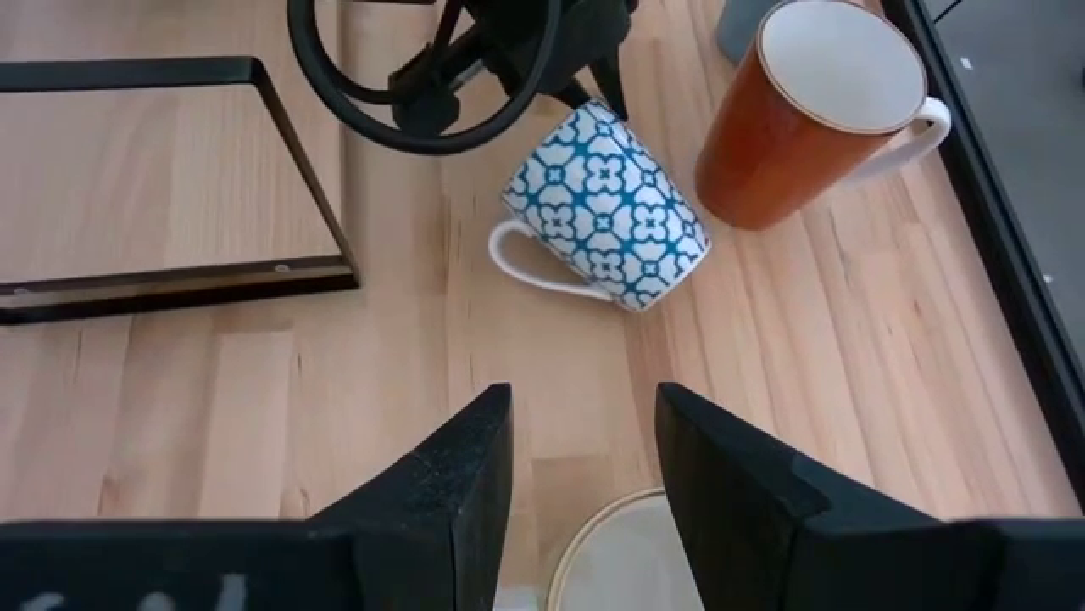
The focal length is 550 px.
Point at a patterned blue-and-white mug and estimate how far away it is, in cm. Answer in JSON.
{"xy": [602, 204], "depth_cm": 29.8}
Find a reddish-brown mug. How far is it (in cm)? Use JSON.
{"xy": [812, 116], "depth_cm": 27.8}
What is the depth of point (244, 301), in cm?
33.1
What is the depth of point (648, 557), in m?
0.304
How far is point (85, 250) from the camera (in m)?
0.286
